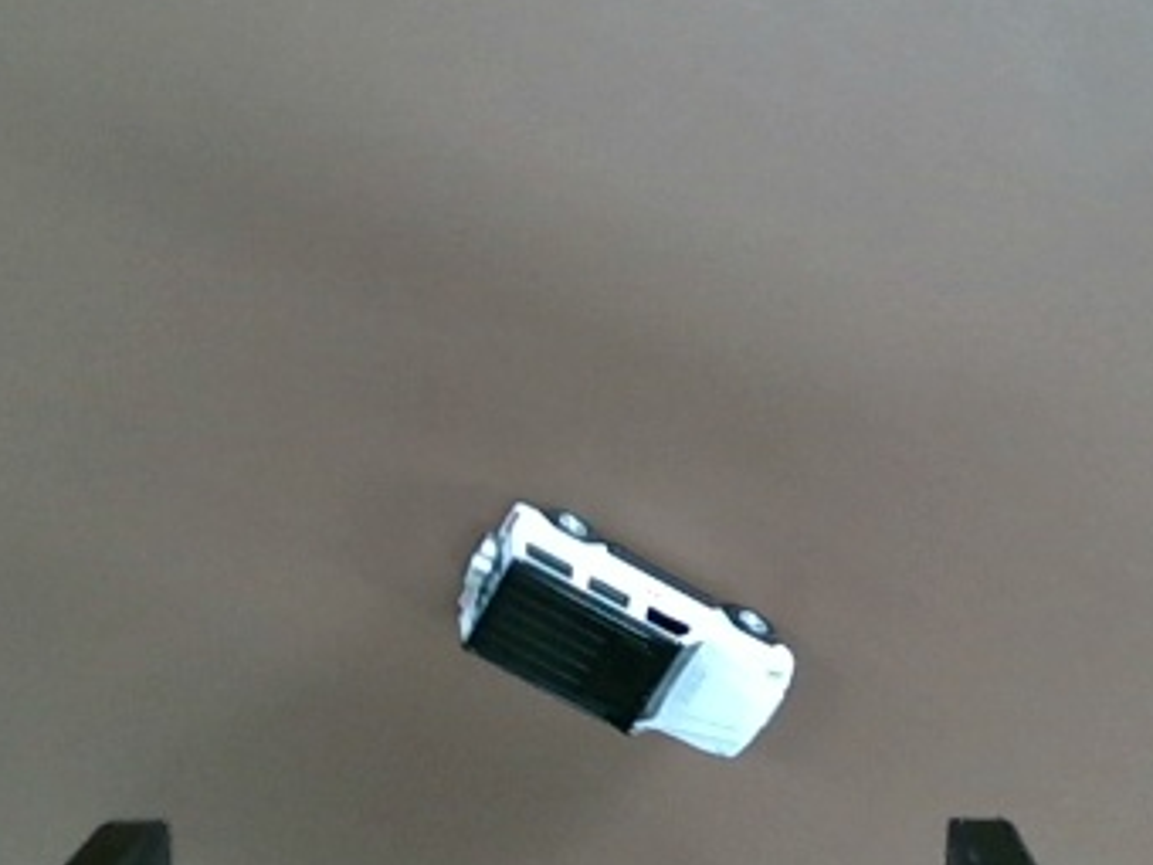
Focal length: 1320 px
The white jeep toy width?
59 millimeters.

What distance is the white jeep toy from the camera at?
470 millimeters.

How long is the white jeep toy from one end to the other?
127 millimeters.

